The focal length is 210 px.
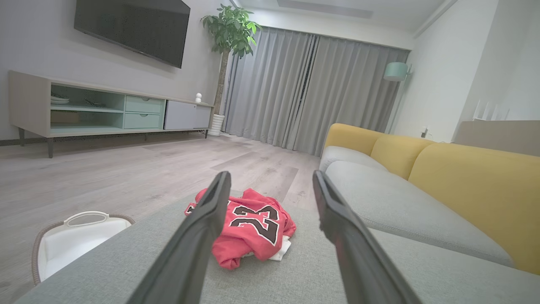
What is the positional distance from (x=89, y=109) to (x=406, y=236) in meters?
2.006

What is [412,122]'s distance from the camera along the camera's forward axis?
8.117 feet

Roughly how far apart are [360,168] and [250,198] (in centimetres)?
114.5

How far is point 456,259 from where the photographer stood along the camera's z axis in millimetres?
427

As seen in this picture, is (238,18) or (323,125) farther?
(323,125)

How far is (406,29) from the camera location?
3091 mm

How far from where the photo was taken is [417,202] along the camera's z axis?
2.777 ft

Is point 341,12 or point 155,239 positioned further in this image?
point 341,12

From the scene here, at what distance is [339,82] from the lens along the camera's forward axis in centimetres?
348.2

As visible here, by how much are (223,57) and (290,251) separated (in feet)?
11.058

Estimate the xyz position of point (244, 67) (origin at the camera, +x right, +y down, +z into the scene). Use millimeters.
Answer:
(-471, -1734, 3769)

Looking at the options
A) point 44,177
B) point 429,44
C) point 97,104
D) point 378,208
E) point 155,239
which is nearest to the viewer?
point 155,239

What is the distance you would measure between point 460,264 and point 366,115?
3444mm

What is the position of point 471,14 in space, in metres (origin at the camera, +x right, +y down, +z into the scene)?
(1.850, -1.357, 1.755)

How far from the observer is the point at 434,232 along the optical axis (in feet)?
2.138

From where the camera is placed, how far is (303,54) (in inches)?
139.19

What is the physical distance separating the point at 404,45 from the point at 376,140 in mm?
1793

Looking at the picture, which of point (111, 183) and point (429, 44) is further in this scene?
point (429, 44)

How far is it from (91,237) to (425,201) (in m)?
1.294

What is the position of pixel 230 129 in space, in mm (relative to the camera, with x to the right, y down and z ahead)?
(-774, -619, 3997)

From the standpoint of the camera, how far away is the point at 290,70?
11.880 ft

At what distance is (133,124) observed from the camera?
1784mm

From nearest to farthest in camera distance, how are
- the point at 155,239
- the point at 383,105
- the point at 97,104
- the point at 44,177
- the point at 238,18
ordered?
the point at 155,239 → the point at 44,177 → the point at 97,104 → the point at 238,18 → the point at 383,105
